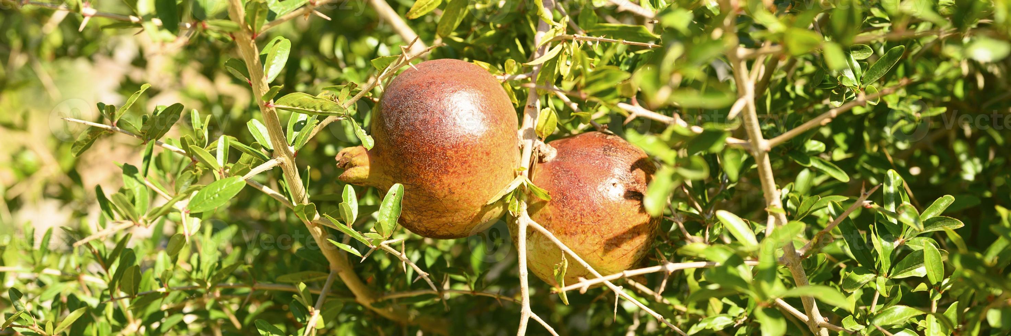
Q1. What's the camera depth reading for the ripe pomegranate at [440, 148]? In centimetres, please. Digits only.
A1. 32.4

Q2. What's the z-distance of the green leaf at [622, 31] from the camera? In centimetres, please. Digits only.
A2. 33.8

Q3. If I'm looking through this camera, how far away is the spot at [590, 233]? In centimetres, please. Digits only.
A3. 34.1

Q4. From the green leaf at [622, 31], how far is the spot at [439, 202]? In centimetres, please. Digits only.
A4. 10.7

